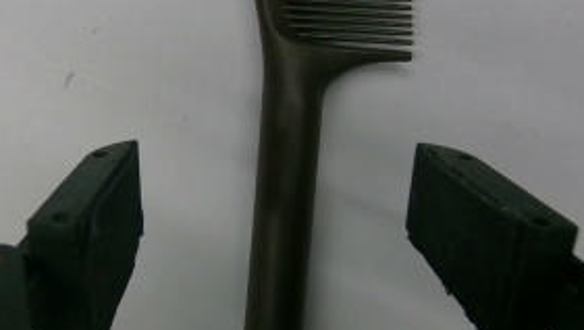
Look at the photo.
What's the range from the camera to the long black plastic comb seen at <285, 206>?
[a] 14.0 cm [b] 37.9 cm [c] 8.5 cm [d] 23.1 cm
Answer: a
What's the range from the camera to the point at <570, 171>?
[a] 15.7 cm [b] 43.7 cm [c] 9.4 cm [d] 26.2 cm
Answer: a
What's the range from the camera to the point at <321, 133>?
[a] 8.3 cm [b] 15.2 cm [c] 27.8 cm [d] 4.5 cm
Answer: b
What's the range from the camera to the point at <262, 50>?
[a] 4.2 cm [b] 25.2 cm [c] 13.9 cm [d] 7.6 cm
Answer: c
What's the range from the camera to the point at <271, 287>?
[a] 6.1 cm [b] 14.2 cm [c] 9.3 cm [d] 21.8 cm
Answer: b
